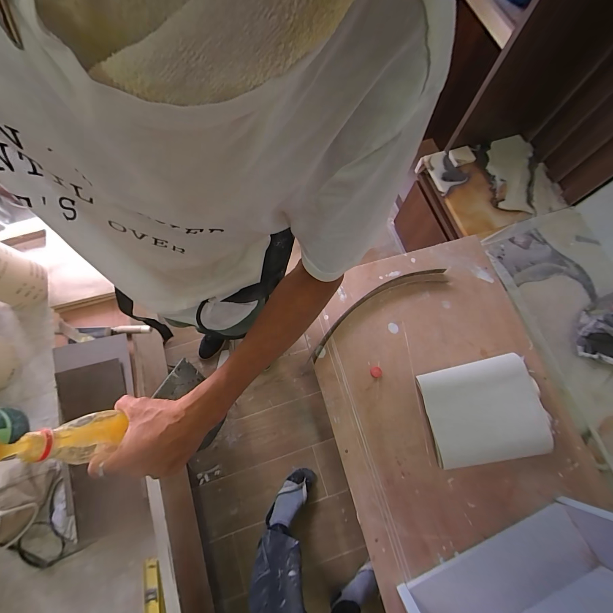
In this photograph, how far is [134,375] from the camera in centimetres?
88.3

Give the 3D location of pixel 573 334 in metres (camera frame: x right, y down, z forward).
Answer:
(0.935, 0.100, 0.989)

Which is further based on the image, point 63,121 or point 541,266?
point 541,266

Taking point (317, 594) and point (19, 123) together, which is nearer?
point (19, 123)

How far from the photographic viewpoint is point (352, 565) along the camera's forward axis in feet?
3.77

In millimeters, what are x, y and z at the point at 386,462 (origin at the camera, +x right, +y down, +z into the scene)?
(208, 406, 730)

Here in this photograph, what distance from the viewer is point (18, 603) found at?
77.5cm

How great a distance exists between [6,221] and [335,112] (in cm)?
219.2

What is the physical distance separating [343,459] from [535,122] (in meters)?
1.39

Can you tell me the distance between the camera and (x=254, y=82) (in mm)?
129

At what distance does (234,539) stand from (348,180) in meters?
1.45

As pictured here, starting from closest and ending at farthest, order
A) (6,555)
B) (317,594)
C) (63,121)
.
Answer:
(63,121) < (6,555) < (317,594)

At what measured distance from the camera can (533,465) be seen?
2.422ft

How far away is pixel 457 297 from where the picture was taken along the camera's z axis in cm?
89.4

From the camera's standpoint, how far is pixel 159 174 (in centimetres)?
17.3

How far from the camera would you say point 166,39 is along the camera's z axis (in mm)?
111

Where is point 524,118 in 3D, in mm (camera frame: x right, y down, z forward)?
(830, -717, 1081)

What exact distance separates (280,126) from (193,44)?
0.07 m

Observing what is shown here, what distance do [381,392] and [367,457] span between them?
16.8 cm

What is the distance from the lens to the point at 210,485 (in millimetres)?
1186

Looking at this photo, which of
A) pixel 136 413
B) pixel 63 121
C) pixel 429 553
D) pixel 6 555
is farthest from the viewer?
pixel 6 555

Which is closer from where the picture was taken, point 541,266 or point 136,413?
point 136,413

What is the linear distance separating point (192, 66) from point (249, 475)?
53.61 inches
